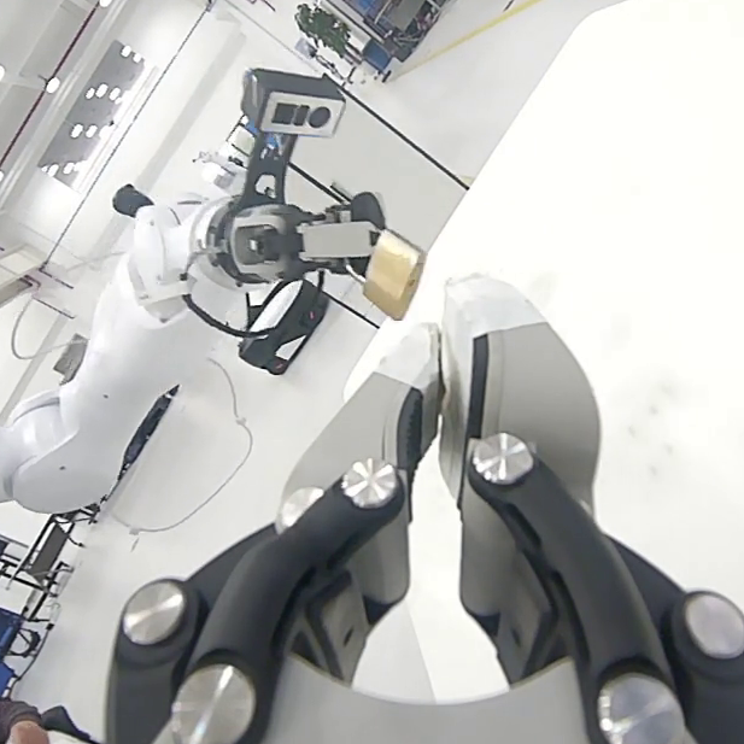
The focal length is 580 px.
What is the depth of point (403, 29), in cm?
618.6
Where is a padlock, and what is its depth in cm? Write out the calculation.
Position in the image: (393, 273)
Edge pixels: (382, 309), (405, 240)
Size in pixels = √((405 − 382)² + (309 − 240)²) = 73 px
Real size ≈ 4.3 cm
Distance = focal length × real size / size in pixels = 580 × 4.3 / 73 = 34.2 cm
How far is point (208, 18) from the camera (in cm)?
601.8
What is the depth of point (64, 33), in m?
5.668
